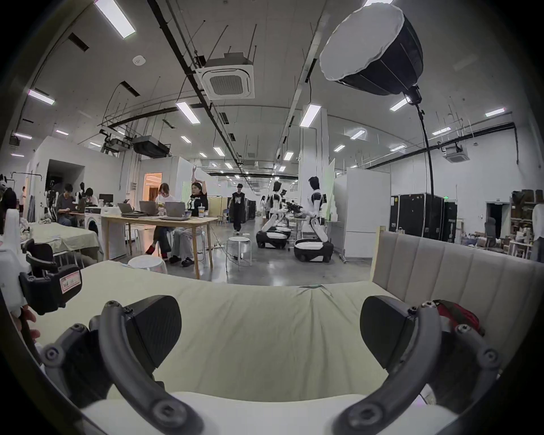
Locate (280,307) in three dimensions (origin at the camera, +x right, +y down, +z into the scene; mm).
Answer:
(38, 411, 664)

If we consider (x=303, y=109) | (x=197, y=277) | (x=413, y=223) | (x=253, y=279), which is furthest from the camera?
(x=303, y=109)

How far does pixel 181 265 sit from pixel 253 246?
1.868 metres

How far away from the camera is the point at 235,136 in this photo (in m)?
8.141

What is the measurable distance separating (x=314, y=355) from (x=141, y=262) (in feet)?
4.426

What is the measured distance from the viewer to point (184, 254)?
89.45 inches

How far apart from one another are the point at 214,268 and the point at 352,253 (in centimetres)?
245.2

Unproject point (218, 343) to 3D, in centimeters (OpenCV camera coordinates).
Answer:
(-17.8, 41.4, 40.8)

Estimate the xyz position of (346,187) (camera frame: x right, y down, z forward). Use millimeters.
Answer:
(1425, -587, 2863)

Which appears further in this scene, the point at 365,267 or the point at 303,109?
the point at 303,109

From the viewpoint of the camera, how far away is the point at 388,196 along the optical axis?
2.629 m

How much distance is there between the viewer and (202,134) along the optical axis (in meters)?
7.441

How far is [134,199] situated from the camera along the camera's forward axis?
560.4 centimetres

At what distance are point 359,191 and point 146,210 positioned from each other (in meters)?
3.519

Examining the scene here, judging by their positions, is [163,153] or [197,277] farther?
[163,153]

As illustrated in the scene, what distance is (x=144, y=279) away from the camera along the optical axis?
2.324 feet

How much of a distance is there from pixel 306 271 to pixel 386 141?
26.715ft

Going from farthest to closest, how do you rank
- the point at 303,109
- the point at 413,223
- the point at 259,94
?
the point at 303,109
the point at 259,94
the point at 413,223

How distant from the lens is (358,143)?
7.018m

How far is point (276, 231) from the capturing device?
12.957 ft

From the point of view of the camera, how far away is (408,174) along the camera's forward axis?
5211mm

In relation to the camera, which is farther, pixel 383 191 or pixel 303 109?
pixel 303 109

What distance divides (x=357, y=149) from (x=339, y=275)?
810.9 cm
